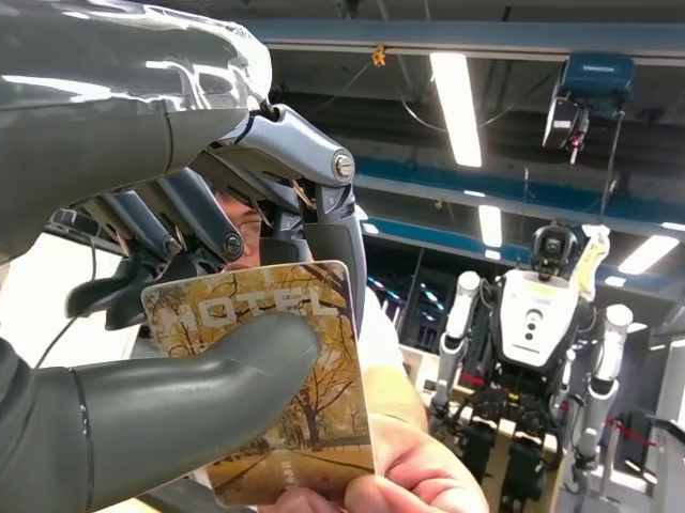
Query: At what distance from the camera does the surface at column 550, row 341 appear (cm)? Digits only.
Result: 176.8
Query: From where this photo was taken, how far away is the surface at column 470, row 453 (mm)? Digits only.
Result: 1926
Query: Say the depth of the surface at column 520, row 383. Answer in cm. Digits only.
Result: 183.5
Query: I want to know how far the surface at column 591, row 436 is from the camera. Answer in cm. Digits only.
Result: 171.6
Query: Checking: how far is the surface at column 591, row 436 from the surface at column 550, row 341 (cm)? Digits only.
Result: 36.3
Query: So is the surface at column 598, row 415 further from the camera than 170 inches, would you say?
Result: no
